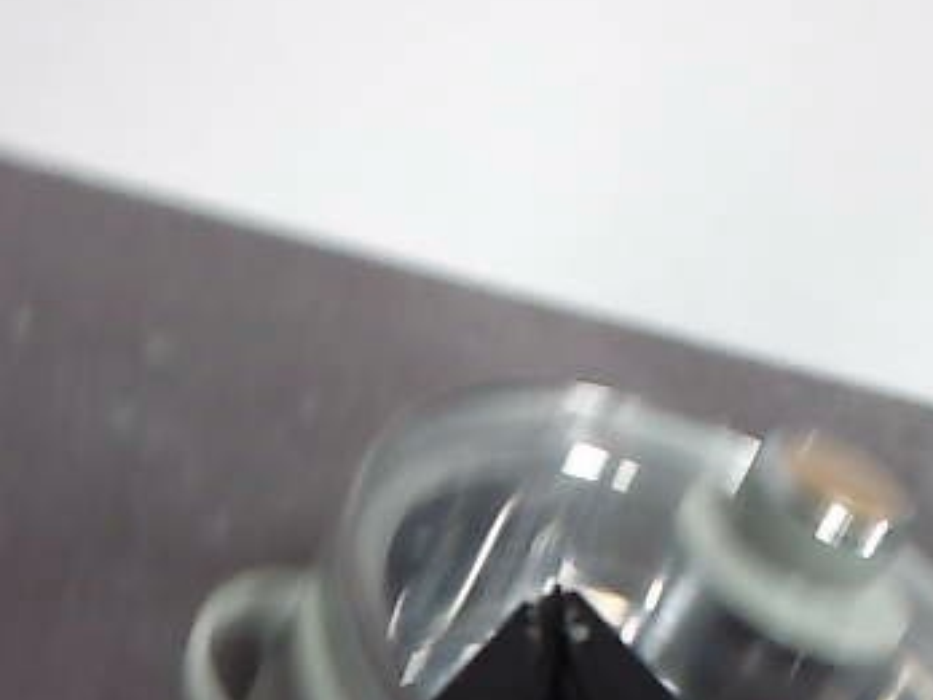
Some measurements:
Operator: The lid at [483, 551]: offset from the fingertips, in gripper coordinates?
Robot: left by 0.9 inches, down by 4.7 inches and forward by 9.6 inches
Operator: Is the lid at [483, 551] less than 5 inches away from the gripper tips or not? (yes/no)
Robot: no
